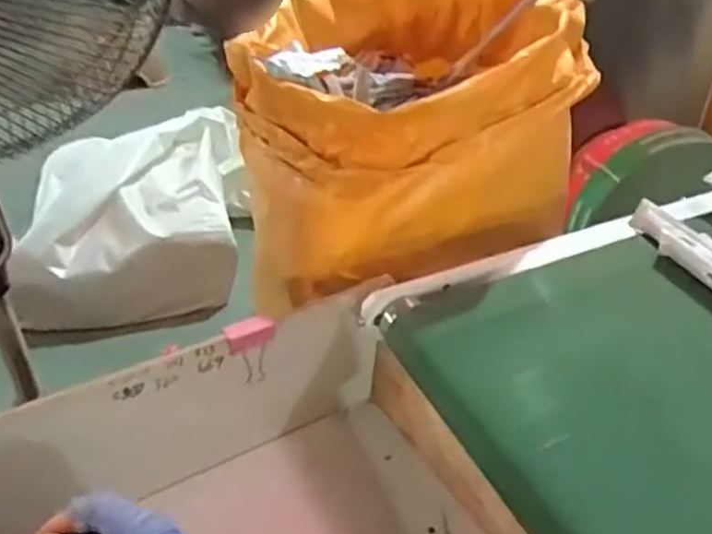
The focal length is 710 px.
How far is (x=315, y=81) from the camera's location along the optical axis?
692 mm

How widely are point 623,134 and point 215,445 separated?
119.7 cm

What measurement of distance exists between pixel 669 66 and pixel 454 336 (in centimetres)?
179.0

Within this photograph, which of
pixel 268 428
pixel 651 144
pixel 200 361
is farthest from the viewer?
pixel 651 144

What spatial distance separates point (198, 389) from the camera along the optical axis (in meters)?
0.601

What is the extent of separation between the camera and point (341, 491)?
0.629 m

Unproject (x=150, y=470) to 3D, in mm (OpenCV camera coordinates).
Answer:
(-171, 171, 615)

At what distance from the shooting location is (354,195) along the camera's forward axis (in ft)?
2.138

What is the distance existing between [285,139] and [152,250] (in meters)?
0.841

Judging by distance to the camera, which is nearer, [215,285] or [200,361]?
[200,361]

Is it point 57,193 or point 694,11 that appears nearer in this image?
point 57,193

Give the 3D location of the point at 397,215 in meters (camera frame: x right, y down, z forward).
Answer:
(0.040, -0.049, 0.682)

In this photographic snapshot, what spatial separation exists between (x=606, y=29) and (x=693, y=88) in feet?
1.076

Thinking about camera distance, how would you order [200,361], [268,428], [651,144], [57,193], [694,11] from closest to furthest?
[200,361], [268,428], [651,144], [57,193], [694,11]

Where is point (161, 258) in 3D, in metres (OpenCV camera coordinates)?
(-0.389, -0.017, 1.476)

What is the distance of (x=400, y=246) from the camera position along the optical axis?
73.5 centimetres

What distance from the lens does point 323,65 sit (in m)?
0.704

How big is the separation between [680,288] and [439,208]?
0.238 m

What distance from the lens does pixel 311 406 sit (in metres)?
0.690

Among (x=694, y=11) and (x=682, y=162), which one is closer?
(x=682, y=162)

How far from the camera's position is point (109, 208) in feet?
5.011

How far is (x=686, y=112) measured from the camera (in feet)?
6.825

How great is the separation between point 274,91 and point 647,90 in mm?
1757
